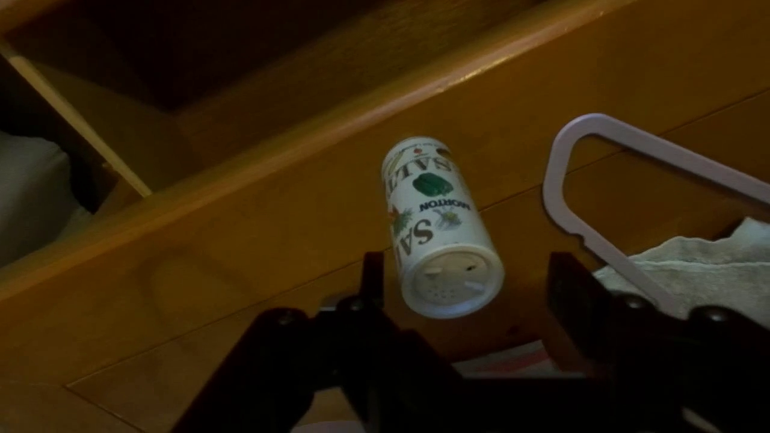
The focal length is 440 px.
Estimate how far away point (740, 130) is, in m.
0.251
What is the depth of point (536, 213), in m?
0.271
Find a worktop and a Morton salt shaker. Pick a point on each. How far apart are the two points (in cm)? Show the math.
Worktop: at (271, 240), depth ≈ 26.5 cm
Morton salt shaker: at (442, 222), depth ≈ 16.6 cm
Offset across the image ≈ 9.1 cm
Depth offset = 26.5 - 16.6 = 9.9 cm
Total distance = √(offset across the image² + depth offset²) = √(9.1² + 9.9²) = 13.4 cm
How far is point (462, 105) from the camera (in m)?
0.225
